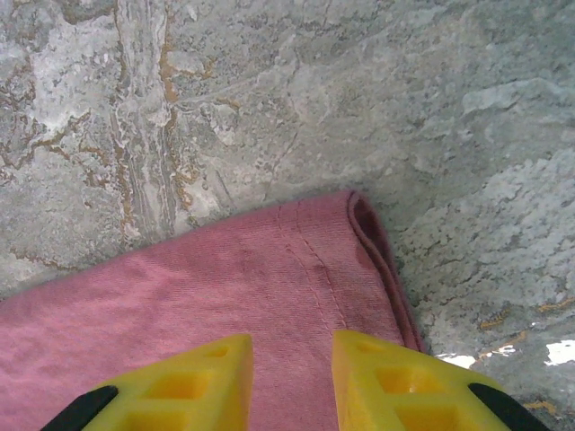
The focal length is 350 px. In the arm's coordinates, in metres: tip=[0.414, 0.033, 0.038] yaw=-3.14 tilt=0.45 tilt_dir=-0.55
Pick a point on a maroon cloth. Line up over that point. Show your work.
Maroon cloth: at (286, 274)
Where the gripper would land: (312, 320)
Offset right in the image ≈ -0.007 m
Offset up in the image ≈ 0.015 m
Image right, in the arm's axes = (cos(yaw), sin(yaw)) = (cos(-3.14), sin(-3.14)) = (-1.000, -0.002)
Image up, in the arm's axes = (-sin(yaw), cos(yaw)) = (0.002, -1.000)
Move = offset right · image right + offset up · image up = -0.007 · (-1.000, -0.002) + 0.015 · (0.002, -1.000) = (0.007, -0.015) m
Goal = tip + move = (0.414, 0.033) + (0.007, -0.015) = (0.421, 0.018) m
Distance to move = √(0.007² + (-0.015)²) = 0.017 m
Lined up before the move (within 0.02 m)? 0.017 < 0.02, so yes
